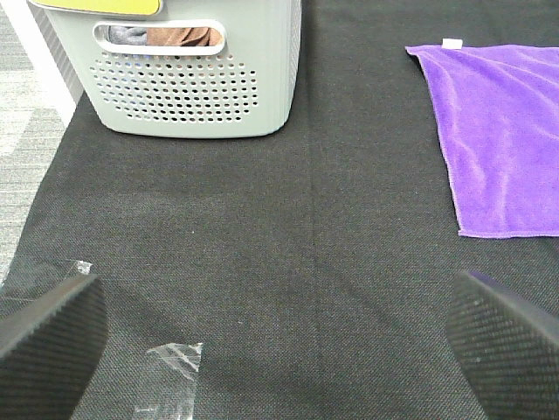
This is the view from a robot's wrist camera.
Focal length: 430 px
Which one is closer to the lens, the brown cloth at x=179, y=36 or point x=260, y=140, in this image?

The brown cloth at x=179, y=36 is closest.

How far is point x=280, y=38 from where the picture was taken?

40.5 cm, roughly.

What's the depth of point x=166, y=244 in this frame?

Somewhere near 41.8 cm.

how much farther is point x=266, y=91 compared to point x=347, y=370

Close to 10.7 cm.

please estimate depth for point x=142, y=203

I'd say 45.0 cm.

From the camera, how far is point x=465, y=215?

About 43.5 cm.

